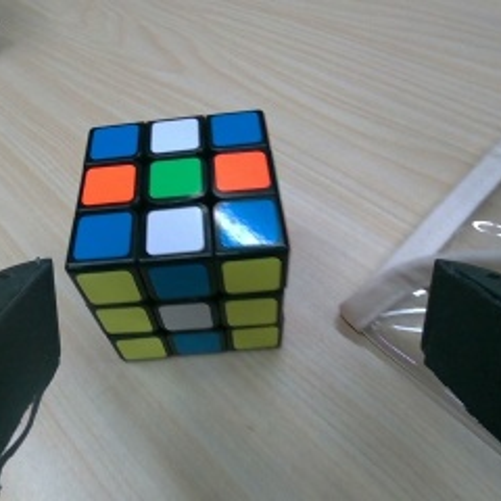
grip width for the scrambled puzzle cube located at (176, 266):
2.1 inches
